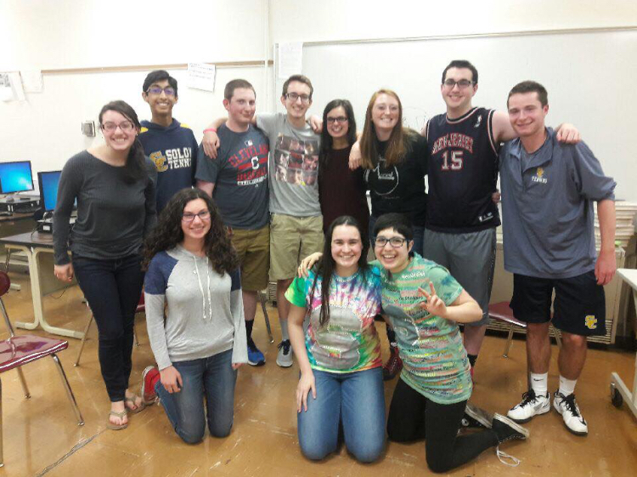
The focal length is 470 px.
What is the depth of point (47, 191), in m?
3.854
